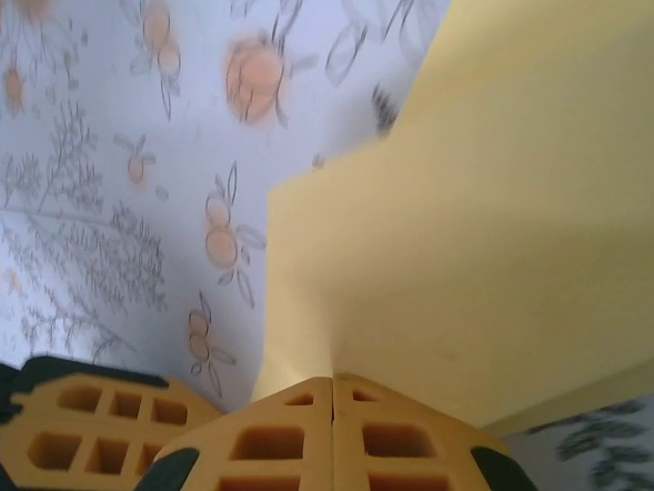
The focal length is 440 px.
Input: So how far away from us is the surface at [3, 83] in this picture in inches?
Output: 7.2 inches
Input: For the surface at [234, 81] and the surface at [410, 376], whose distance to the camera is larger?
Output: the surface at [234, 81]
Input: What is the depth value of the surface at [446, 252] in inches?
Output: 2.7 inches
